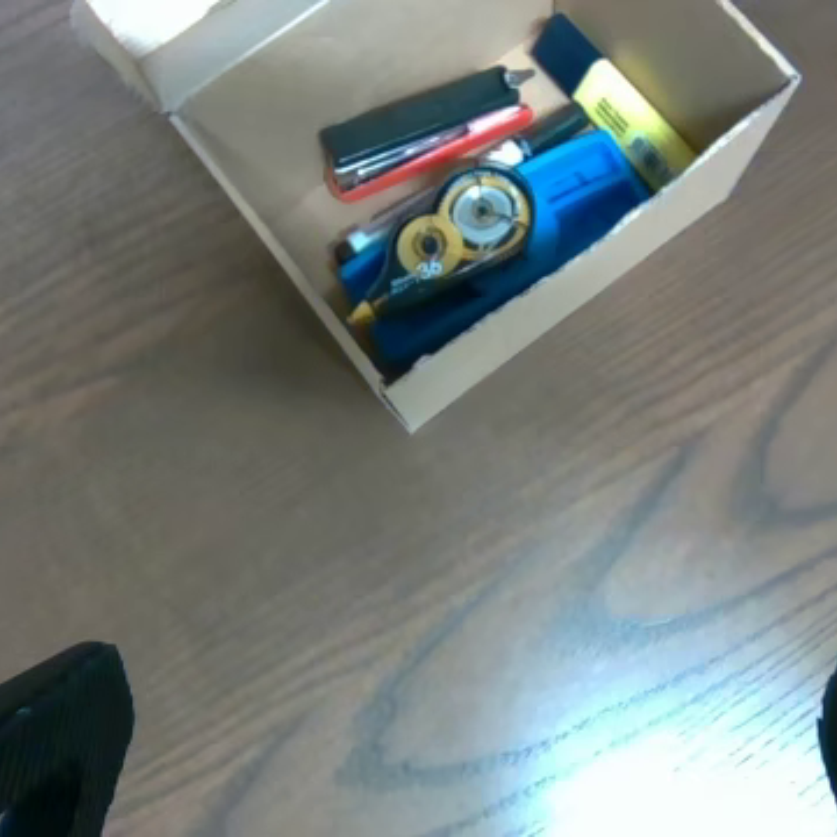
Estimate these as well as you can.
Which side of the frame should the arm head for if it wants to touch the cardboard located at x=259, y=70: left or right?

left

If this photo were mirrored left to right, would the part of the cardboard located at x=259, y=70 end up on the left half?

no

